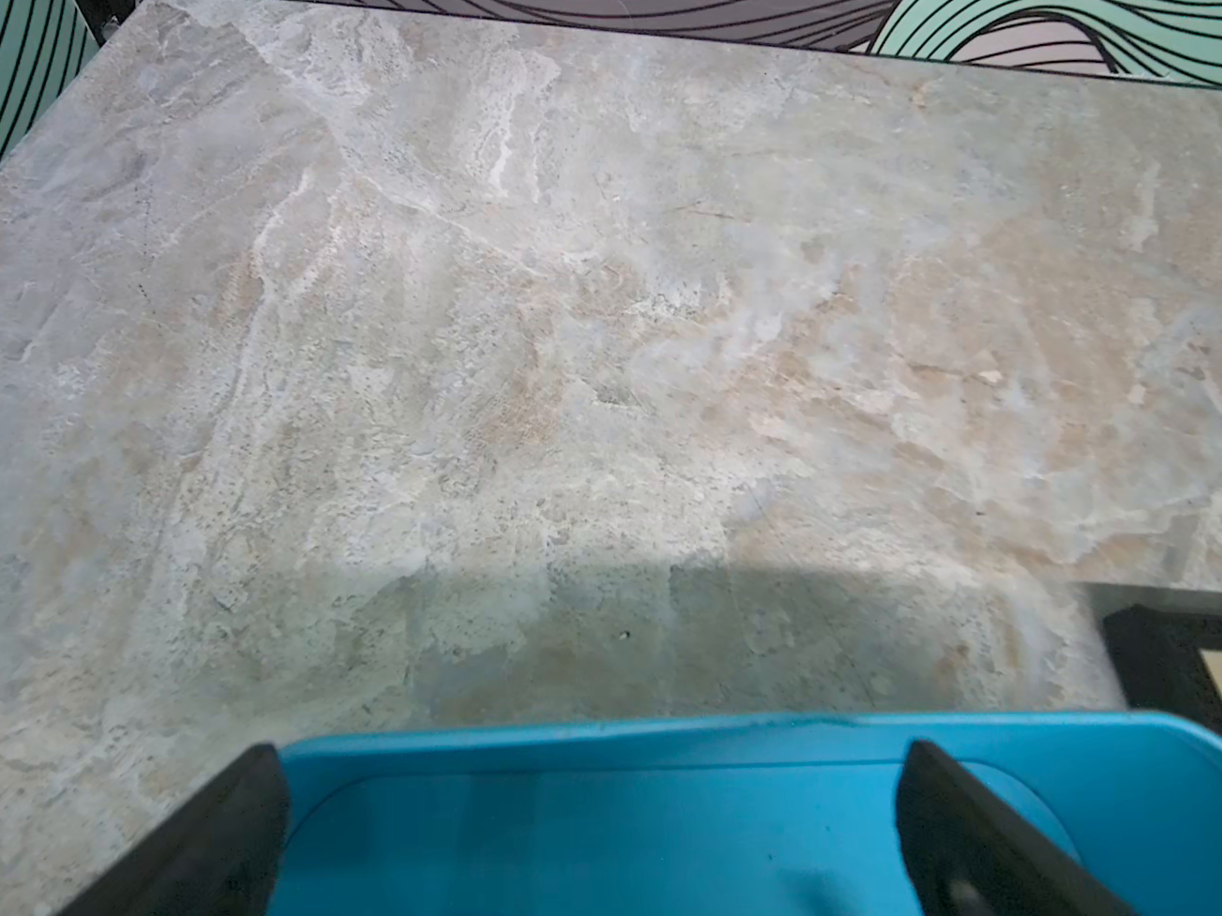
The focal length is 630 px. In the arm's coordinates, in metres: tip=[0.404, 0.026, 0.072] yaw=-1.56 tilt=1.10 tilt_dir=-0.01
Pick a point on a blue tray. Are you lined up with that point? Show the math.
Blue tray: pixel (688, 833)
Going straight down, the gripper lands at: (572, 821)
Gap right in the picture ≈ 0.026 m
Gap up in the picture ≈ -0.002 m
Picture right, in the arm's axes = (cos(yaw), sin(yaw)) = (cos(-1.56), sin(-1.56)) = (0.011, -1.000)
Picture up, in the arm's axes = (-sin(yaw), cos(yaw)) = (1.000, 0.011)
Move = gap right · picture right + gap up · picture up = 0.026 · (0.011, -1.000) + (-0.002) · (1.000, 0.011) = (-0.002, -0.026) m
Goal = tip + move = (0.404, 0.026) + (-0.002, -0.026) = (0.402, 0.000) m
Length of the move = √((-0.002)² + (-0.026)²) = 0.026 m
Lined up (within 0.02 m)? 0.026 ≥ 0.02, so no
